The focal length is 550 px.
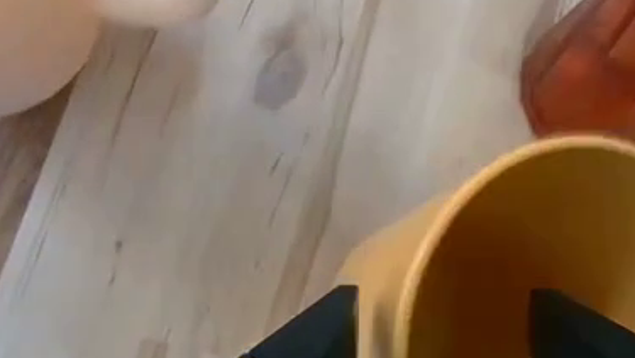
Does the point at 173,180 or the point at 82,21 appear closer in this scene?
the point at 82,21

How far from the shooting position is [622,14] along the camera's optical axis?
17.1 cm

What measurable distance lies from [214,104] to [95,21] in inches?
1.82

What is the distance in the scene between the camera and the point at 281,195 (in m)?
0.218

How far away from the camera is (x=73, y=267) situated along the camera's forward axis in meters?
0.201

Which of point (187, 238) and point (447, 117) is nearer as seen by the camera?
point (187, 238)

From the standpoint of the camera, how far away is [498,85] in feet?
0.798

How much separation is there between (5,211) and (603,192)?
0.616 feet

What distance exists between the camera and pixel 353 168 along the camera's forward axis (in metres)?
0.225

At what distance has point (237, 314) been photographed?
20.9 cm

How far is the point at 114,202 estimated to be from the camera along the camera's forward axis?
0.206m

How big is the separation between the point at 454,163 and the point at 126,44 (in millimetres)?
135

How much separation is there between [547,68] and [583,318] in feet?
0.536

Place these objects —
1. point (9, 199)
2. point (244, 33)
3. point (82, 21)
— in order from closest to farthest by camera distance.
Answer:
point (82, 21) → point (9, 199) → point (244, 33)

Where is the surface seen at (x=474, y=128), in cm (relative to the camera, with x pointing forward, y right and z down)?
(23.8, 7.0, -2.3)

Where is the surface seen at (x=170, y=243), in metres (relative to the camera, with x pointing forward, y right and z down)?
(0.208, -0.052, 0.024)

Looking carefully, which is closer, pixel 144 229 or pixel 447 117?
pixel 144 229

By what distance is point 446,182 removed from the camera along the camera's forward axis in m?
0.231

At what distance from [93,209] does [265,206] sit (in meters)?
0.059

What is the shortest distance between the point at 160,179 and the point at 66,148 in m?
0.032

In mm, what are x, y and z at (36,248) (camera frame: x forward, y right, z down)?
(200, -93, 24)

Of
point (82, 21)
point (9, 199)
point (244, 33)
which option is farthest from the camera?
point (244, 33)

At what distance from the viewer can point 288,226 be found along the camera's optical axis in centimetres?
21.7
